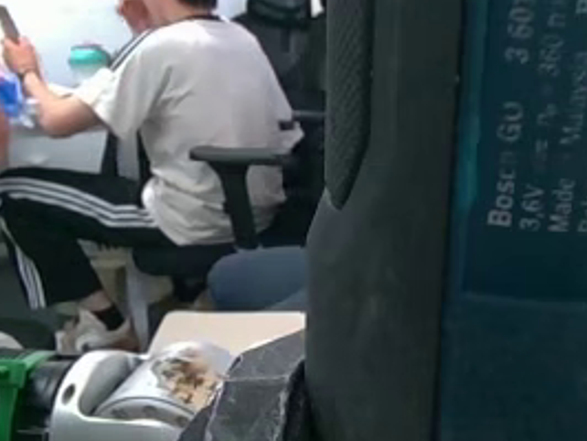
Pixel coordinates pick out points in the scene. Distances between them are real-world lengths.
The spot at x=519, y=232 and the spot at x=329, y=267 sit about 16 mm from each other.
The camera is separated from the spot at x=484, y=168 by 59 mm.
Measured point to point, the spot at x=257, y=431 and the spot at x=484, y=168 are 29 mm apart.
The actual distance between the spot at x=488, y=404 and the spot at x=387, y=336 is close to 9 mm.
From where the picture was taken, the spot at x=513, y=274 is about 60 mm away.
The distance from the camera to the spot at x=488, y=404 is 64 mm.
